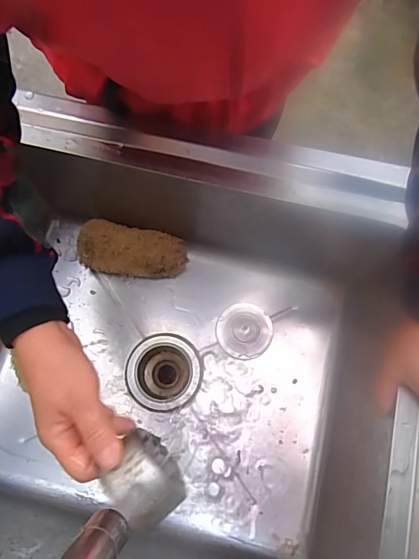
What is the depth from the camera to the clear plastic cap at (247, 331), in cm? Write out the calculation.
Edge pixels: (215, 331), (273, 331)
Actual span across the view ≈ 8.9 cm
Apparent span = 273 - 215 = 58 px
Focal length ≈ 420 px
Distance from the camera = focal length · actual span / apparent span = 420 · 8.9 / 58 = 64.4 cm
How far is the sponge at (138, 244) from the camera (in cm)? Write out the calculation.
Edge pixels: (76, 241), (186, 265)
Actual span across the view ≈ 17.4 cm
Apparent span = √((186 - 76)² + (265 - 241)²) = 113 px
Distance from the camera = focal length · actual span / apparent span = 420 · 17.4 / 113 = 64.7 cm
